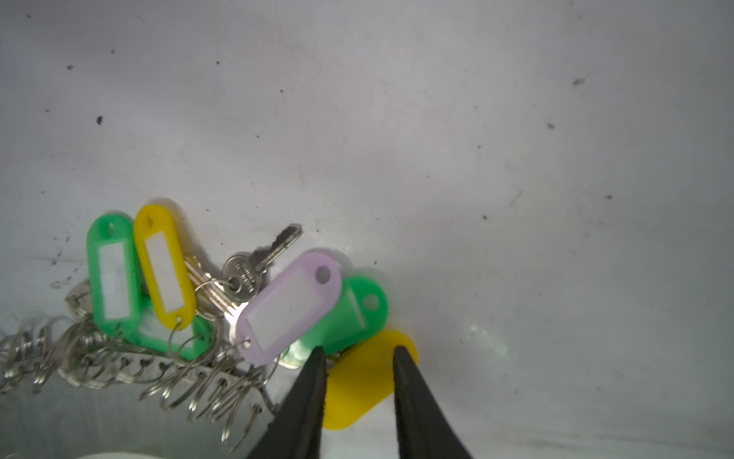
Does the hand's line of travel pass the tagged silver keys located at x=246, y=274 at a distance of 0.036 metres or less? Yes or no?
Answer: no
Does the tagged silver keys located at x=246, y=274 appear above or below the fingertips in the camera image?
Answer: above
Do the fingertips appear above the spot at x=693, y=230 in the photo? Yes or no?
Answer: no
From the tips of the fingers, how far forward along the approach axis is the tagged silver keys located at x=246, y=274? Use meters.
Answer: 0.022 metres
